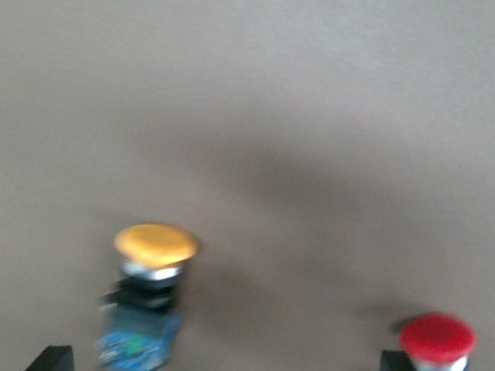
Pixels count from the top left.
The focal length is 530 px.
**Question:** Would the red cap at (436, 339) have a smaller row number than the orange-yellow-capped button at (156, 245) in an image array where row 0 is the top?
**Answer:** No.

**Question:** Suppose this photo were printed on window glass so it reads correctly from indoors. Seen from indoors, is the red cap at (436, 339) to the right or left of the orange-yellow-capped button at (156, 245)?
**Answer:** Right.

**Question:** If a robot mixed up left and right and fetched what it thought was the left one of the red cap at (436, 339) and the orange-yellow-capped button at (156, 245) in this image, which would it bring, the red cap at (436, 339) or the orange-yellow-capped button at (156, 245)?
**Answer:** The red cap.

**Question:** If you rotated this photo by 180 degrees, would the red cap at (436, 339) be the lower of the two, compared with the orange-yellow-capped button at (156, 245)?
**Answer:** No.

